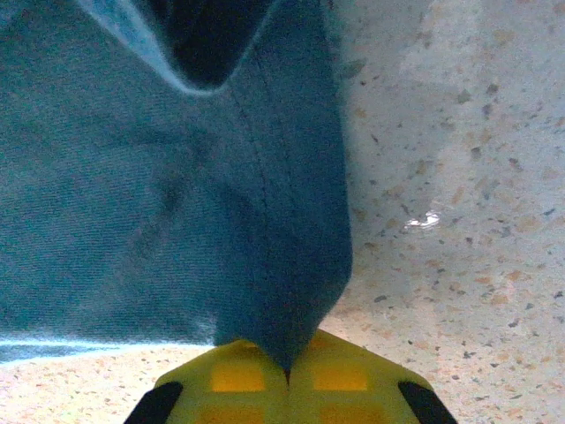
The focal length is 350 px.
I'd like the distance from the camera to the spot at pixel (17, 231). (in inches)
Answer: around 3.3 in
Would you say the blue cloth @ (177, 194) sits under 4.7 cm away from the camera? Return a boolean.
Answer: false
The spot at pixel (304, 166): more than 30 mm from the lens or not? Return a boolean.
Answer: true
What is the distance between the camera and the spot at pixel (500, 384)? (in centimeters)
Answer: around 10.6 cm
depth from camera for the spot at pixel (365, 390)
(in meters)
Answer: around 0.061 m
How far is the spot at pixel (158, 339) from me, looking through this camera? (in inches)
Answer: around 3.7 in
